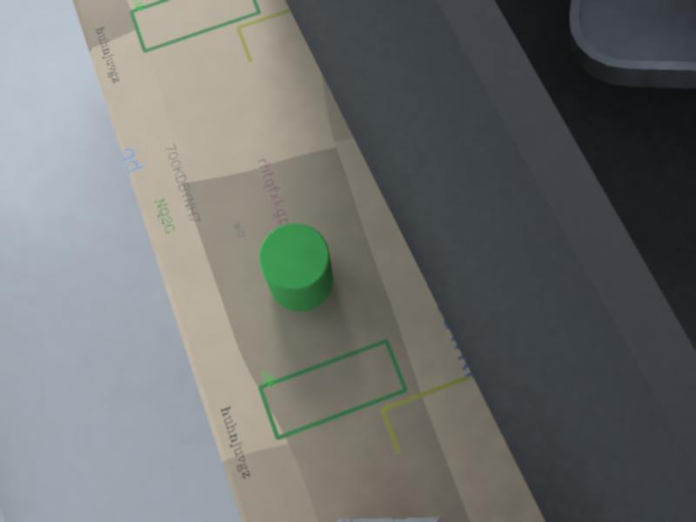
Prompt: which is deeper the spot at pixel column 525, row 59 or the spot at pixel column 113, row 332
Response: The spot at pixel column 113, row 332.

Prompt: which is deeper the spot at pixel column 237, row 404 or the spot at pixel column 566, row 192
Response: The spot at pixel column 237, row 404.

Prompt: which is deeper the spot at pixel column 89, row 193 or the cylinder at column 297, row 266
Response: The spot at pixel column 89, row 193.

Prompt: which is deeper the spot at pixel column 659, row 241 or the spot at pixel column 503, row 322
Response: The spot at pixel column 659, row 241.

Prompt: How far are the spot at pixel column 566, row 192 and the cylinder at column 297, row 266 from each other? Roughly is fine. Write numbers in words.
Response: Six inches.

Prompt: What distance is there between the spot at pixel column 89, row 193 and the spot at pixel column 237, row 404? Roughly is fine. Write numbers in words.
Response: Thirty-four inches.

